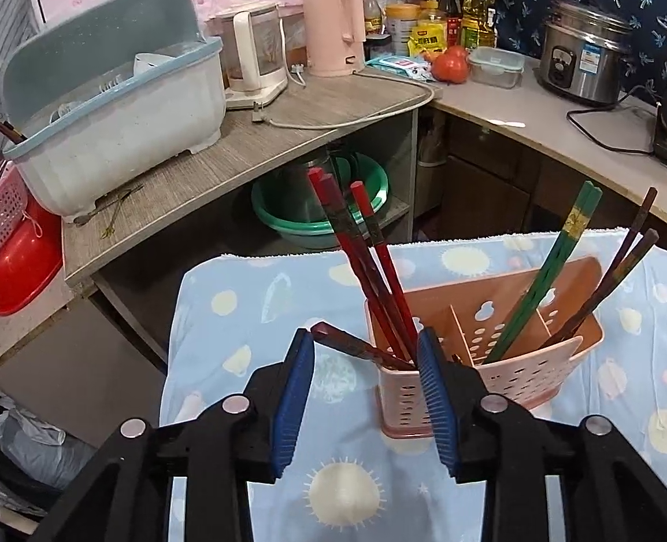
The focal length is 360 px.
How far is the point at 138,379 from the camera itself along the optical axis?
0.66 meters

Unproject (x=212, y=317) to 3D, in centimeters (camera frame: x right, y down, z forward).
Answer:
(-14.2, 5.6, 40.2)

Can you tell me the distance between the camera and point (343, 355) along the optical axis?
0.35m

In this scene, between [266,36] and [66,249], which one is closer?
[66,249]

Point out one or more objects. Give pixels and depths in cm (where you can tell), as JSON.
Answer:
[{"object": "pink slotted utensil holder", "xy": [526, 348]}, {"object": "blue patterned cloth", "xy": [352, 498], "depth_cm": 26.5}, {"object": "dark red chopstick", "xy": [357, 346], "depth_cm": 16.2}]

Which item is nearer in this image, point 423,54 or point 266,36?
point 266,36

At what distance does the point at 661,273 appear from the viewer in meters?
0.33

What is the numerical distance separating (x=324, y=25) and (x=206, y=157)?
43.4 cm

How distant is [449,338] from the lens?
259 mm

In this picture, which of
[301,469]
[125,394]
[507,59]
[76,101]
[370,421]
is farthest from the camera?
[507,59]

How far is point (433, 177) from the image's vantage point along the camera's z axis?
38.63 inches

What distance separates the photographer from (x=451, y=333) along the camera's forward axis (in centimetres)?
25.5

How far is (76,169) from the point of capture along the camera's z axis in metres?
0.42

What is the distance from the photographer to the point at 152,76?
414 millimetres

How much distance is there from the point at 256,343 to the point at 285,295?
0.07 meters

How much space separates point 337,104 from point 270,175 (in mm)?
243

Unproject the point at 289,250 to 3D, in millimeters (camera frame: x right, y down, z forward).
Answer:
(-109, -51, 874)

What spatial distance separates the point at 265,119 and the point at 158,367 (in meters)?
0.56
